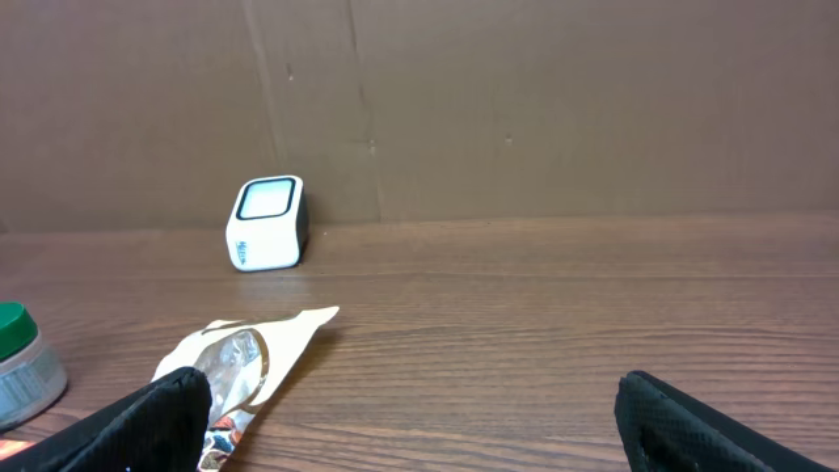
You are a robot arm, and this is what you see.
For the next grasp on the jar seen at (33,375), shift left or shift right?
=> left
For the next grasp on the packet seen at (245,353), shift left or shift right?
=> left
How far forward, along the gripper's axis, is the packet seen at (245,353) from the tips of the jaws? Roughly is fine.
=> about 0.19 m
Distance the end effector must still advance to come level with the jar seen at (33,375)? Roughly is fine.
=> about 0.19 m
